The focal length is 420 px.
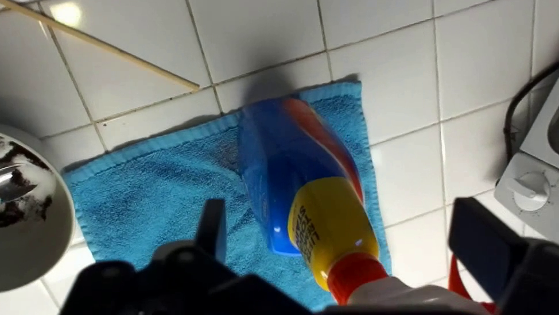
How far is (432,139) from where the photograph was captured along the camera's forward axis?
468 millimetres

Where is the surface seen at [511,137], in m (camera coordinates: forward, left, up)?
(0.490, -0.262, 0.023)

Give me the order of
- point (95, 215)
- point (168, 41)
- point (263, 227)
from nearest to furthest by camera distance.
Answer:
point (263, 227) → point (168, 41) → point (95, 215)

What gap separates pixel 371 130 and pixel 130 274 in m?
0.367

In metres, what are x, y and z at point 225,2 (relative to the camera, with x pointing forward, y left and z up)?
(0.356, 0.046, 0.131)

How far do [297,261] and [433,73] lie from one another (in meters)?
0.249

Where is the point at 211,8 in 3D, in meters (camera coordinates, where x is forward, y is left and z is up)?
(0.355, 0.058, 0.125)

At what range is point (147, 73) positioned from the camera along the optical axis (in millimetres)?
361

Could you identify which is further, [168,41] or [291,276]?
[291,276]

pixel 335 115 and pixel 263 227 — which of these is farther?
pixel 335 115

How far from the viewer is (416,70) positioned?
0.431 m

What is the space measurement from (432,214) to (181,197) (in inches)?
11.72

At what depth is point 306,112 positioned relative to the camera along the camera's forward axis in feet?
1.142

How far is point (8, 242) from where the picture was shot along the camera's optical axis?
36.4 centimetres

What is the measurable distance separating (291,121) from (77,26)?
188 millimetres

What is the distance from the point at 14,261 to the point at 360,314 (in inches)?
14.19

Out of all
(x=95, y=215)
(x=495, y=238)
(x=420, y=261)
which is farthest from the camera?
(x=420, y=261)

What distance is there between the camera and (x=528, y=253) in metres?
0.119

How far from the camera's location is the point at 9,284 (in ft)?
1.111

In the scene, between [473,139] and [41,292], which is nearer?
[41,292]

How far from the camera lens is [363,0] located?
1.276 feet

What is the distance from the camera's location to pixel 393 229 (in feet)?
1.655

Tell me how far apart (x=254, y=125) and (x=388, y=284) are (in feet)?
0.567
